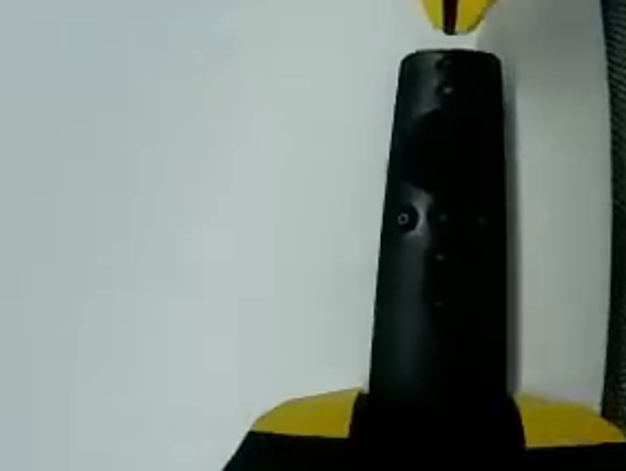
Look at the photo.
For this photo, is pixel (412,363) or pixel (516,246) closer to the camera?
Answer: Pixel (412,363).
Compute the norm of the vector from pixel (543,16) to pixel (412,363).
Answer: 152 mm.
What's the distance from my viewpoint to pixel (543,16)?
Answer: 163 mm.
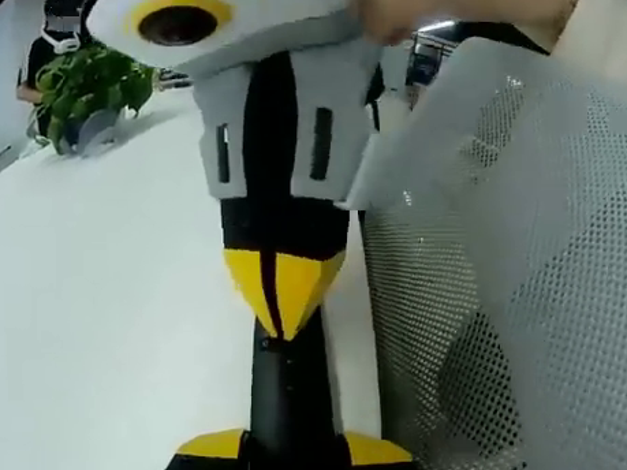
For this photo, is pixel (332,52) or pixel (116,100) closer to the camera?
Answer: Pixel (332,52).
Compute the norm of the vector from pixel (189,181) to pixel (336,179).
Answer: 262 mm.
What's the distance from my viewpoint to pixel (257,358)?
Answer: 136 mm.
